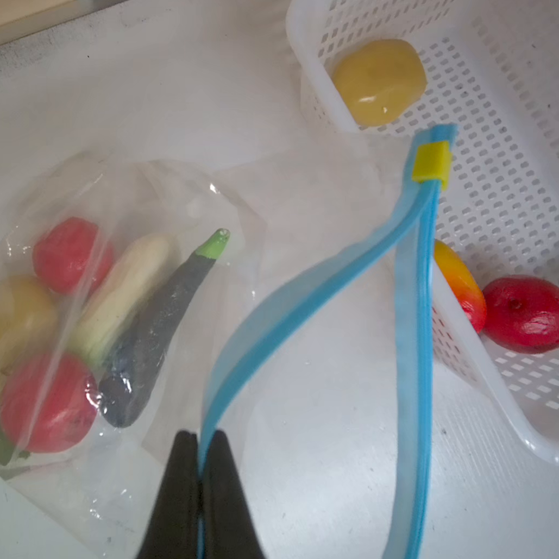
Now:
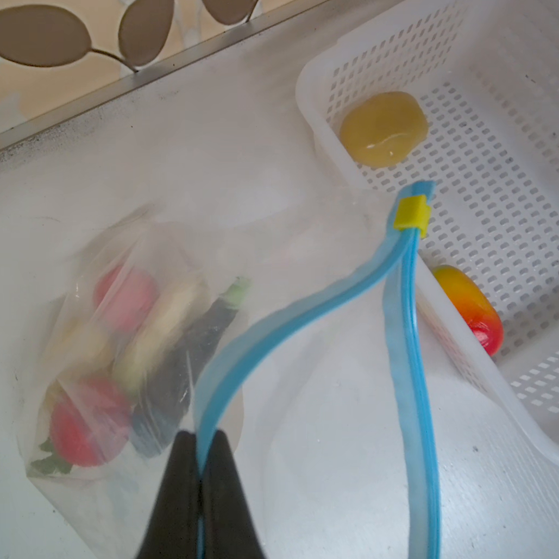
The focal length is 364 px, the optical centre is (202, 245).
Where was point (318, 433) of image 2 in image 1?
[284, 414]
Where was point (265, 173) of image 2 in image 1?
[243, 124]
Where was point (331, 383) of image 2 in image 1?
[301, 361]
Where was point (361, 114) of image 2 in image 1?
[356, 62]
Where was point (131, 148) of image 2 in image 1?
[86, 82]
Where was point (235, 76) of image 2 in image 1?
[214, 8]
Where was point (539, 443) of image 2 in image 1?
[524, 435]
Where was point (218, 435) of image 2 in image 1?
on the gripper
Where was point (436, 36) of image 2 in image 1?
out of view
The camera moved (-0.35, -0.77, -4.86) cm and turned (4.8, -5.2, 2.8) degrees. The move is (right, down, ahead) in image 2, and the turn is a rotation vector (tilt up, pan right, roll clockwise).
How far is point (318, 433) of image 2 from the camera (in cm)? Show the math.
In image 1: (284, 414)
Lens distortion: small, but non-square pixels can throw off triangulation
Depth by eye ≈ 34.8 cm
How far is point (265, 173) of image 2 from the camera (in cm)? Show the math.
In image 1: (243, 124)
Lens distortion: small, but non-square pixels can throw off triangulation
Depth by eye ≈ 41.3 cm
